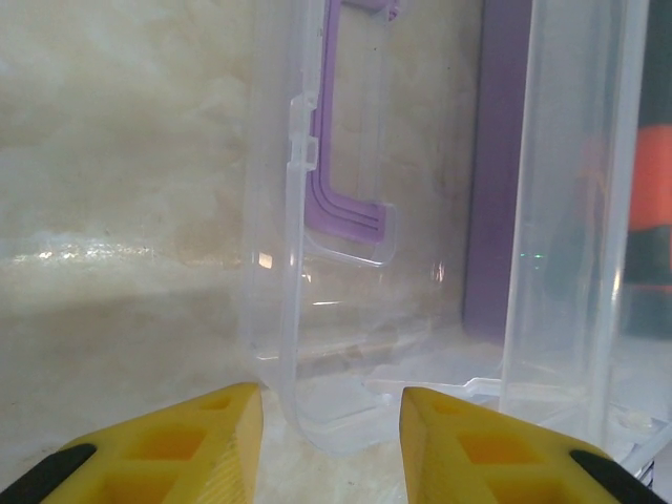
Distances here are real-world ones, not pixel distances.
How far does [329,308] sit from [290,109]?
0.304 ft

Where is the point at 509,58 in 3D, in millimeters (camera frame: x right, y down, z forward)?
(111, -121, 252)

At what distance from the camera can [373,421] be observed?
22.4 centimetres

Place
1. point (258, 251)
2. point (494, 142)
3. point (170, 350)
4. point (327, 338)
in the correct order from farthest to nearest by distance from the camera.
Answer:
point (494, 142) → point (327, 338) → point (258, 251) → point (170, 350)

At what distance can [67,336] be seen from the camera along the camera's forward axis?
13.1 cm

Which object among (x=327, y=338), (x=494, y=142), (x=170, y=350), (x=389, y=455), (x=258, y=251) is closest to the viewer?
(x=170, y=350)

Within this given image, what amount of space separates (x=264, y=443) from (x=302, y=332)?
51 millimetres

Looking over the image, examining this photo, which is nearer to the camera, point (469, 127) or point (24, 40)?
point (24, 40)

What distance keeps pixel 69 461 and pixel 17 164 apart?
0.098 metres

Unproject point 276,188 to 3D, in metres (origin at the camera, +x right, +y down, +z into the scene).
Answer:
(-0.022, -0.029, 0.177)

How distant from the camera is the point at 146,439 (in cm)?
7.0

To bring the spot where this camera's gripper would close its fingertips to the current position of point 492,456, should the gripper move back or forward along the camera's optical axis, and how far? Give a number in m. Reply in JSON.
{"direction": "back", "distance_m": 0.021}

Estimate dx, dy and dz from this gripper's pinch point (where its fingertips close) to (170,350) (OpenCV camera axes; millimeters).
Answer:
(-59, 1, 58)

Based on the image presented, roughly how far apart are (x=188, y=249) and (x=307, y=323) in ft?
0.217

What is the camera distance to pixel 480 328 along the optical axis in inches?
10.48

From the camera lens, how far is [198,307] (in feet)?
0.519

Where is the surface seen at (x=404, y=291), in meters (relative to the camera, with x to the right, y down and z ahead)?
(0.043, 0.020, 0.235)

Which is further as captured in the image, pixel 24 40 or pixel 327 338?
pixel 327 338

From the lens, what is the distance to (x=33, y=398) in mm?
126

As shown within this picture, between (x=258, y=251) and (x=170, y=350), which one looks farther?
(x=258, y=251)

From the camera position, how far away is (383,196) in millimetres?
219

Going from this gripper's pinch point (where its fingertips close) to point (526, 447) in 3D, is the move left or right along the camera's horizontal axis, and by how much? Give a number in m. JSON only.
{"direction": "right", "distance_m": 0.033}

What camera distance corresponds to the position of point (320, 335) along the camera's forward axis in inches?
7.78

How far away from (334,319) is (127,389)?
0.313 feet

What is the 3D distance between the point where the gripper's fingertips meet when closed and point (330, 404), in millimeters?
118

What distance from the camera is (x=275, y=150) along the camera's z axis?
17.5 cm

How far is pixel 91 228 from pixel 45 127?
0.107 feet
